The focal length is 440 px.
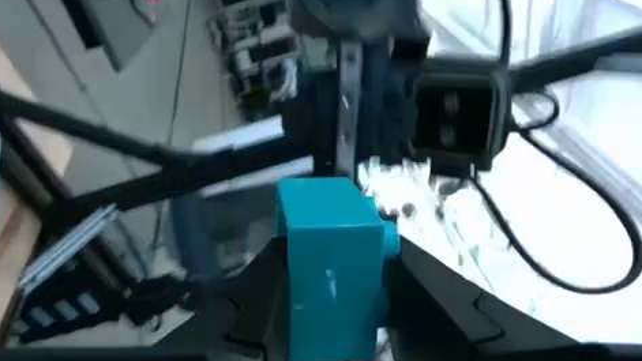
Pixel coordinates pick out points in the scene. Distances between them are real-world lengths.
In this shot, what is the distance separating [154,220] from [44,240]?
242.4cm

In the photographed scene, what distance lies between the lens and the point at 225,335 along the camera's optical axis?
0.060 meters

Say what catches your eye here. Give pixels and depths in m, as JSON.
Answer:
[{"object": "small teal brick", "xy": [331, 269], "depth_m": 0.089}]

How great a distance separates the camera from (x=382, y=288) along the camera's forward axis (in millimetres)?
92

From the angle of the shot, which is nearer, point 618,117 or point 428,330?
point 428,330

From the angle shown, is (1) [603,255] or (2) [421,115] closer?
(2) [421,115]

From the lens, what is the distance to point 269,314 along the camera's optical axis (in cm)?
6.7

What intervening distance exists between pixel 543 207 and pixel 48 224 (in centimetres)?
304.8

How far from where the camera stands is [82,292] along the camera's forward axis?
0.691 meters

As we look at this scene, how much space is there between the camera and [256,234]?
2.570 m

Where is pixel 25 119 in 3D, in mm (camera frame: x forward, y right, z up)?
(508, -357, 74)

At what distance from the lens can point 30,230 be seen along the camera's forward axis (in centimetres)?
57.5

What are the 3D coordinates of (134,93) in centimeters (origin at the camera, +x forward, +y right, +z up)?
(319.4, -139.0, 64.8)

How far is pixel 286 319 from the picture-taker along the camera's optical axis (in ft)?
0.274

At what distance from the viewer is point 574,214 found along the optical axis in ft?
9.562

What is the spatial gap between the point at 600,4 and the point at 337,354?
3.273 meters

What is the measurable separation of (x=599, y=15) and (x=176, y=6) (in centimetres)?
432.4

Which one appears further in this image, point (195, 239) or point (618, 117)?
point (618, 117)
